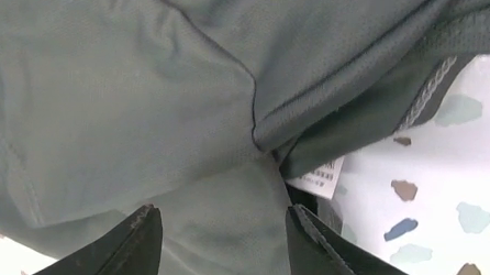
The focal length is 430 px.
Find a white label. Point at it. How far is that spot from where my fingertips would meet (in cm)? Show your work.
Where the fingertips would meet: pixel (222, 214), depth ≈ 14.9 cm
White label: pixel (319, 182), depth ≈ 17.6 cm
Forward = object depth - fingertip depth = 17.6 - 14.9 = 2.7 cm
Right of the fingertips ≈ 3.9 cm
Down from the fingertips ≈ -1.0 cm
Total distance = sqrt(forward^2 + right^2 + down^2) = sqrt(2.7^2 + 3.9^2 + (-1.0)^2) = 4.8 cm
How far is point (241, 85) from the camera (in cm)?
16.7
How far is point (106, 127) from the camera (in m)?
0.195
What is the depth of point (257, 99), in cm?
16.2
